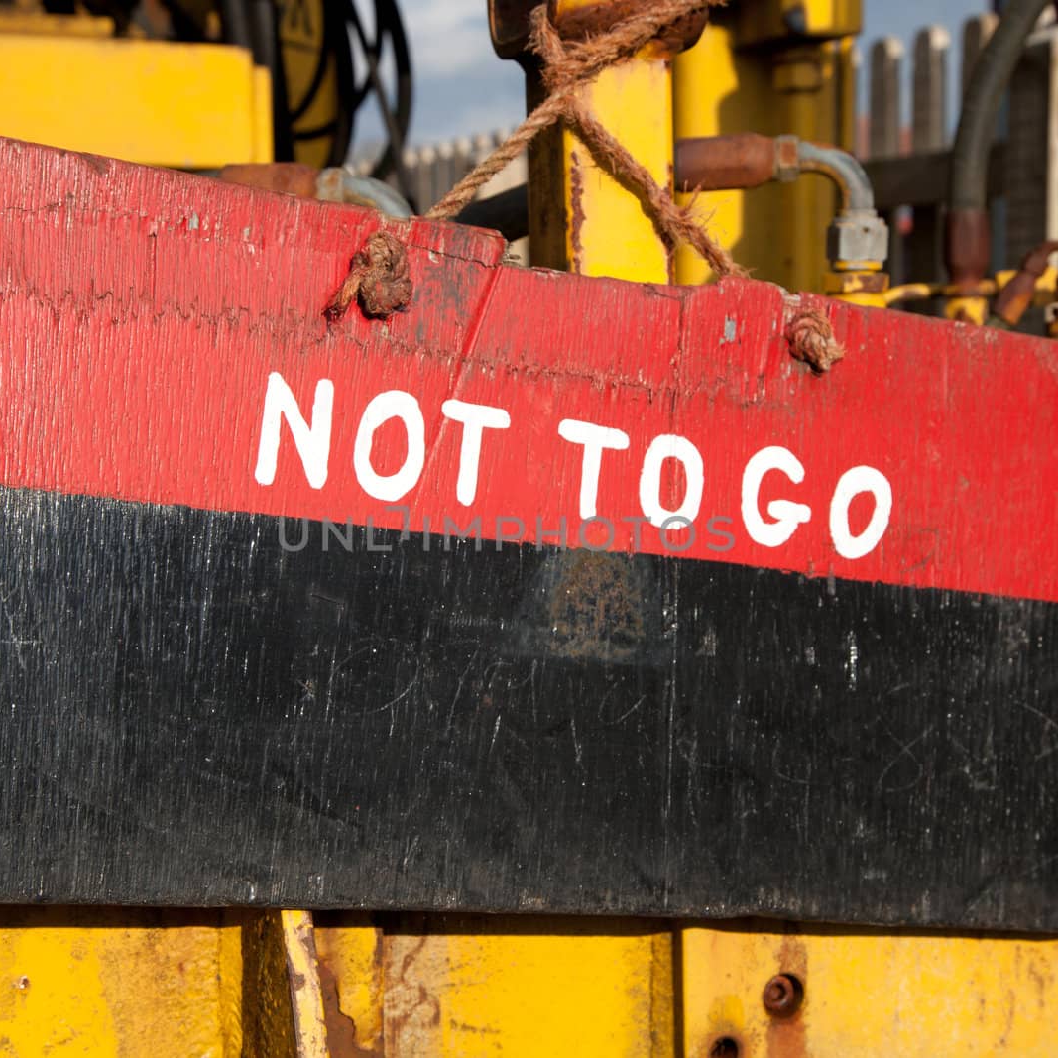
How far does the wooden sign lie from the point of view of this shot?
(A) 1.134 m
(B) 0.686 m
B
